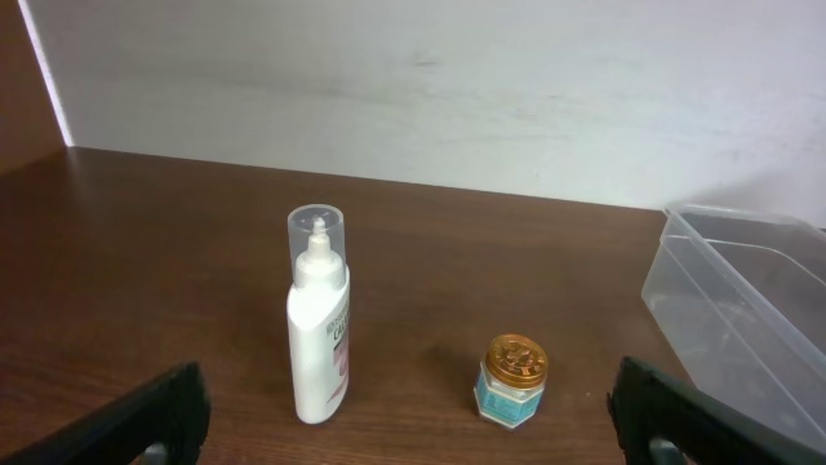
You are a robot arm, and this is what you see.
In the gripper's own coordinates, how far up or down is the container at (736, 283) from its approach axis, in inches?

3.5 down

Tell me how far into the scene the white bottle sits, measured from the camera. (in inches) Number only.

8.9

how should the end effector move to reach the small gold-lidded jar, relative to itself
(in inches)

2.3 to the right; 5.2 down; 4.8 forward

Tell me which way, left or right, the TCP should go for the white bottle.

left

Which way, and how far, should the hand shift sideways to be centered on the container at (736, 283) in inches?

9.0 to the right

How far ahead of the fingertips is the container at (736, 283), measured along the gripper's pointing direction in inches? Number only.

7.1

